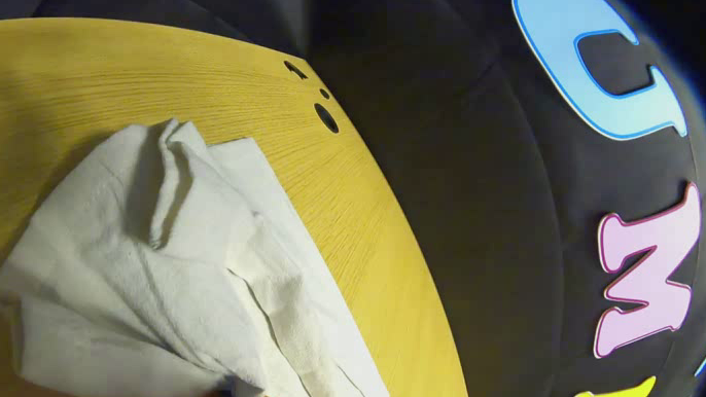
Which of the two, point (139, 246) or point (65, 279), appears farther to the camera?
point (139, 246)

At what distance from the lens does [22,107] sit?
0.281ft

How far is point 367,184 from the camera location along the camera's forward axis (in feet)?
1.529

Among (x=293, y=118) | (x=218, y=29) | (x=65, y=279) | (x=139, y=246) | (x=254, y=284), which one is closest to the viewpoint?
(x=65, y=279)

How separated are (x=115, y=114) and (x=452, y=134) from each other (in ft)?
1.487

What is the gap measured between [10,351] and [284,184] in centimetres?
21.9

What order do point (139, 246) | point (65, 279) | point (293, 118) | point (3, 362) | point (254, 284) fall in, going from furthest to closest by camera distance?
point (293, 118), point (254, 284), point (139, 246), point (65, 279), point (3, 362)

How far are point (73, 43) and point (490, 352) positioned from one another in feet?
2.666

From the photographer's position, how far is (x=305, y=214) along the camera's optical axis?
25.7 cm

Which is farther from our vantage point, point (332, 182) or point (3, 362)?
point (332, 182)

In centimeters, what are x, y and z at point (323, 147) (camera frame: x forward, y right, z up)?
(37.8, -3.1, 6.7)

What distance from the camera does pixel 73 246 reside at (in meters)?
0.088

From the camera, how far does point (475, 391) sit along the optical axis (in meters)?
0.660

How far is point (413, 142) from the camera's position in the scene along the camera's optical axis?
534mm

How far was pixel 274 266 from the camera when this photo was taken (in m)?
0.170

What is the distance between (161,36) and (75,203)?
0.652ft

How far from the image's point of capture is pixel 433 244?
59.8 centimetres

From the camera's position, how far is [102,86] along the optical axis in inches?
5.26

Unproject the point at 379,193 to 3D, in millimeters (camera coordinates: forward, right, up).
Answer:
(503, 40, 9)

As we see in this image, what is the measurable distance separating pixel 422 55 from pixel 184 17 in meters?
0.373

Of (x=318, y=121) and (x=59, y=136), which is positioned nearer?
(x=59, y=136)

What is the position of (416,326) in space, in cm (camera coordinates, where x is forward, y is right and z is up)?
(41.1, 9.5, -18.6)

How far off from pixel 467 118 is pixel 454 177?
11.0cm
